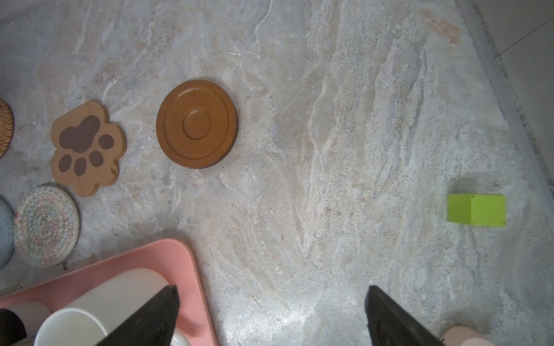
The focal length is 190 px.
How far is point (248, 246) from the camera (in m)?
0.248
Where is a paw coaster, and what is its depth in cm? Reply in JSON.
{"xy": [89, 142], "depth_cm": 27.7}
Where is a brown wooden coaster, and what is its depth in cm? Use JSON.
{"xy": [197, 124], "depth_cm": 26.0}
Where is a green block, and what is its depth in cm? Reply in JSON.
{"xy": [474, 209], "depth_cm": 19.3}
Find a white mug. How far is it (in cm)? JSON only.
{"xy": [79, 325], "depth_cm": 20.5}
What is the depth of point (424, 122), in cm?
23.1
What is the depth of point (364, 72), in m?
0.244
